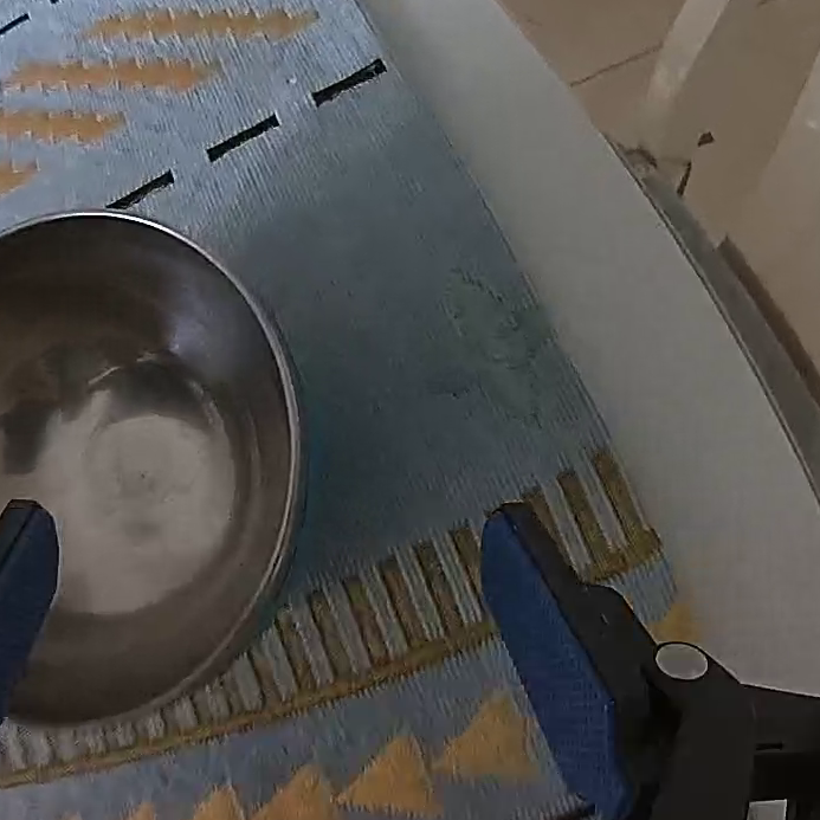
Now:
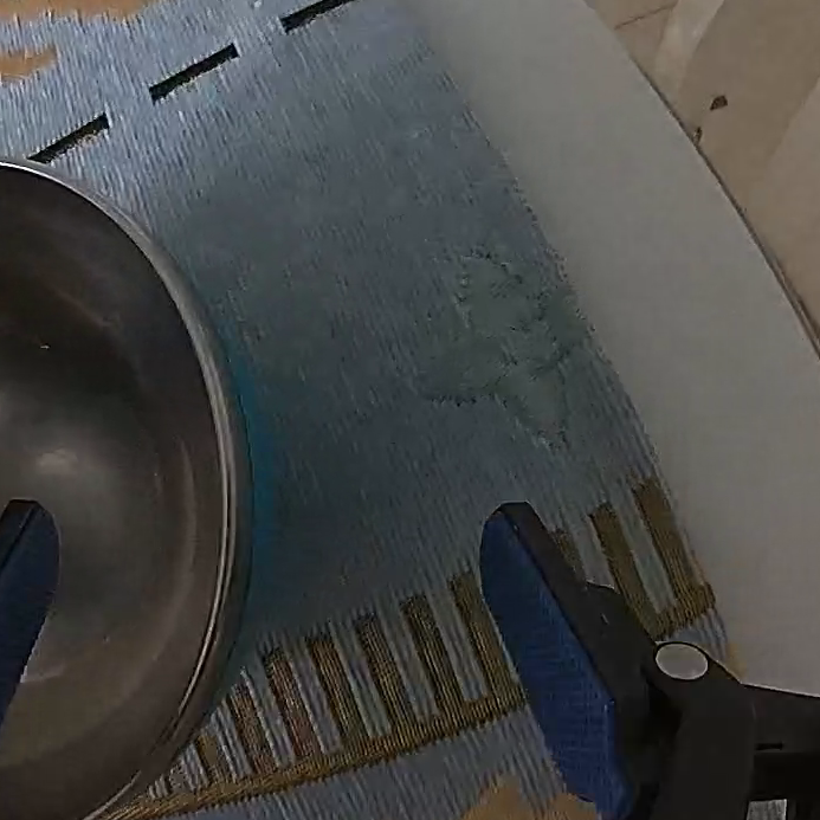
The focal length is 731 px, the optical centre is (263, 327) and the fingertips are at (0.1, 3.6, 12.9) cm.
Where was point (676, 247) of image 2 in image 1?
[625, 273]
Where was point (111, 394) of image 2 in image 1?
[191, 388]
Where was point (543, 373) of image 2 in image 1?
[519, 370]
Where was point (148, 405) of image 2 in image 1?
[220, 394]
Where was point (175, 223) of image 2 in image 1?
[234, 256]
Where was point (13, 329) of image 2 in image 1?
[119, 341]
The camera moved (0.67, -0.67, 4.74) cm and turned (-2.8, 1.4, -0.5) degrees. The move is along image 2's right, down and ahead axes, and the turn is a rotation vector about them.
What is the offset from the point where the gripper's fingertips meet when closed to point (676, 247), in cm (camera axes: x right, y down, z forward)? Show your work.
In image 1: (625, 273)
Lens distortion: too large to triangulate
Depth ≈ 14.0 cm
Right of the camera ≈ 9.0 cm
Down from the camera ≈ -1.7 cm
Offset = (right, down, depth) - fingertips = (9.0, -1.7, 14.0) - (0.1, 3.6, 12.9) = (8.9, -5.3, 1.1) cm
Would the fingertips close on that exact spot? no
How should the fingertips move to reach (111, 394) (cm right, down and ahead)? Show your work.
In image 1: (191, 388)
Lens distortion: small
Corrected for the turn = (191, 388) rotated by (2.8, -1.4, 0.5) degrees = (173, 352)
Disparity in x = 173 - 111 = 62 px
Pixels from centre = 173 - 263 = -90 px
Depth = (focal length · move right - pixels from centre · move ahead) / disparity = (731 · 0.67 - (-90) · 4.74) / 62 = (489.77 - (-426.6)) / 62 = 916.37 / 62 = 14.8 cm
Right of the camera = (x - centre x) · depth / focal length = (111 - 263) · 14.8 / 731 = -3.1 cm
Down from the camera = (y - centre y) · depth / focal length = (394 - 327) · 14.8 / 731 = 1.4 cm
Offset = (right, down, depth) - fingertips = (-3.1, 1.4, 14.8) - (0.1, 3.6, 12.9) = (-3.2, -2.2, 1.9) cm
Would the fingertips close on that exact spot? no
